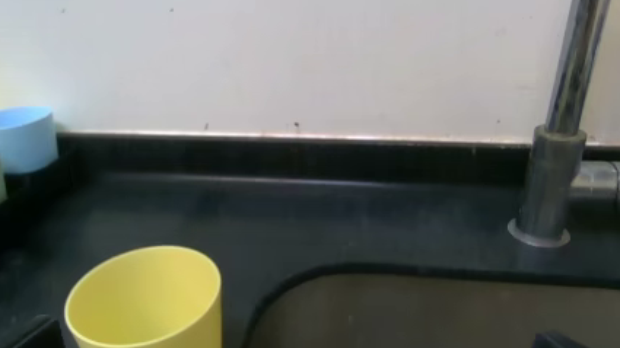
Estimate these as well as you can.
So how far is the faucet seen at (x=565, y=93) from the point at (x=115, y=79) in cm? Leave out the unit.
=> 43.2
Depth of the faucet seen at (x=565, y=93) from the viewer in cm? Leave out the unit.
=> 38.1
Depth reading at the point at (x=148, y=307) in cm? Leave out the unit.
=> 26.7
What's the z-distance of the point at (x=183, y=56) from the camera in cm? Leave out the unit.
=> 49.2
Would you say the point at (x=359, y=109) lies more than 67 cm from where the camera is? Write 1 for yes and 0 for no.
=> 0
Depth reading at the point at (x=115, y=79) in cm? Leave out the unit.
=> 51.2
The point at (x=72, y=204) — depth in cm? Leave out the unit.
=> 48.4
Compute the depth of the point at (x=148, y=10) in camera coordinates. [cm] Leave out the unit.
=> 47.6
